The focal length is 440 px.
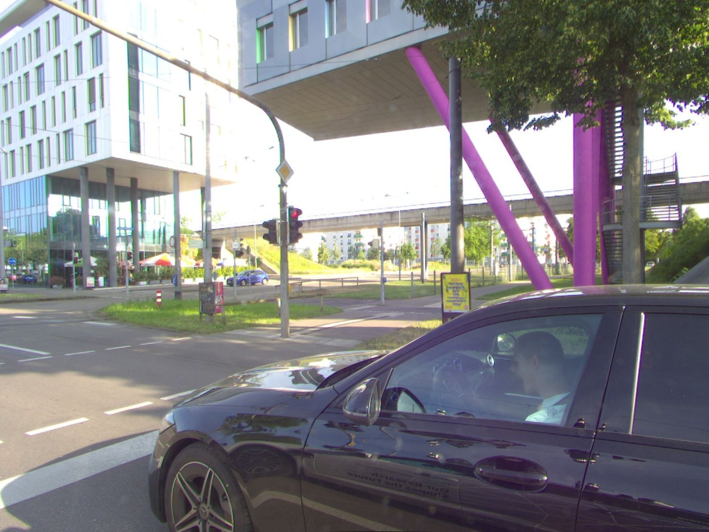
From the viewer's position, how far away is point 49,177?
44.6m

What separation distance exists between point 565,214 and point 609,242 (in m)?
17.7

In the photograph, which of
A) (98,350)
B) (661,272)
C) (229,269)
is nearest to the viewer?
(98,350)

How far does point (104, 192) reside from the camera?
49.0m

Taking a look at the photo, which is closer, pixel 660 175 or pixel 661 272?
pixel 660 175

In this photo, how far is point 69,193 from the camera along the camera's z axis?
151 ft

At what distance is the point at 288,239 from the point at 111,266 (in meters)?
37.6

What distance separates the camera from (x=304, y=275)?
203 ft

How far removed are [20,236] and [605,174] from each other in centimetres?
5558

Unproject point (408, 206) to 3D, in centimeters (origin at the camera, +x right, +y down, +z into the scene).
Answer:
(578, -602, 4592)

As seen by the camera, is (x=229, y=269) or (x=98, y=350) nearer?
(x=98, y=350)

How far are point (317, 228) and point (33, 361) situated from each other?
45.3 metres

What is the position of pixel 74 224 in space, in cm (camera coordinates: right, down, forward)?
(-2857, -402, 4631)

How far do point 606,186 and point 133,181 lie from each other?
141ft

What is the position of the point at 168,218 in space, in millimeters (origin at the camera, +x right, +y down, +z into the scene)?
(-22735, -5546, 54808)

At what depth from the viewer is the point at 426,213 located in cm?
4439

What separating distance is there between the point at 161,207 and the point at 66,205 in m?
10.1

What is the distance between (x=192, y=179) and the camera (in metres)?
46.6

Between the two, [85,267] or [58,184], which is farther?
[58,184]

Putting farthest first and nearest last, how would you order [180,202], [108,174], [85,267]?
1. [108,174]
2. [85,267]
3. [180,202]

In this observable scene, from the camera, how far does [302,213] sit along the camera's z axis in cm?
1028

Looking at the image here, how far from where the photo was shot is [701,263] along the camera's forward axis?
2581cm

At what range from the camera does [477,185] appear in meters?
19.7
